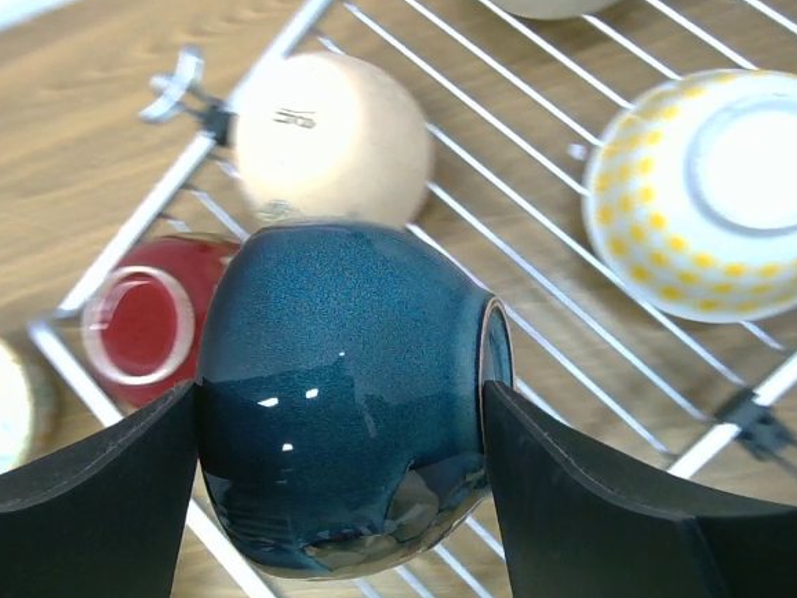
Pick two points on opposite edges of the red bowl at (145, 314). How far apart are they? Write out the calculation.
Actual span ≈ 9.1 cm
Edge pixels: (118, 399), (177, 234)
Apparent span = √((177 - 118)² + (399 - 234)²) = 175 px
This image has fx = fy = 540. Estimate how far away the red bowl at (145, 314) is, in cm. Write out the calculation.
Distance from the camera = focal length × actual span / apparent span = 540 × 9.1 / 175 = 28.1 cm
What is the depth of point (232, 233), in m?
0.376
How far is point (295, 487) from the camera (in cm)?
12.6
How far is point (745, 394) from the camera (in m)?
0.234
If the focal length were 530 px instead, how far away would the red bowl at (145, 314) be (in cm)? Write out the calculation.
Distance from the camera = focal length × actual span / apparent span = 530 × 9.1 / 175 = 27.6 cm
